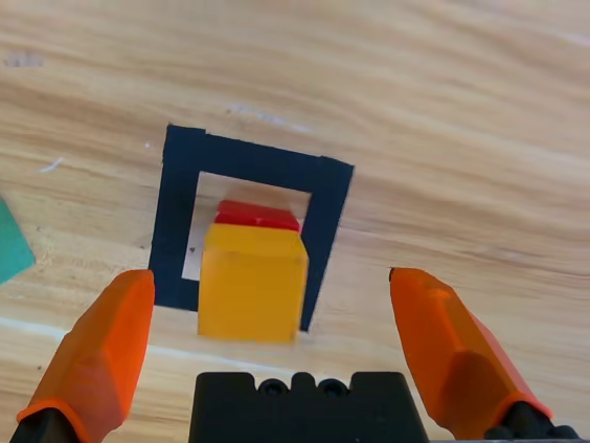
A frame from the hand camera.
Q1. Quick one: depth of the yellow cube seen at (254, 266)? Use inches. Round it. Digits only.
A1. 6

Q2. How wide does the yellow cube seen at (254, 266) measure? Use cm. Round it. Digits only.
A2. 4

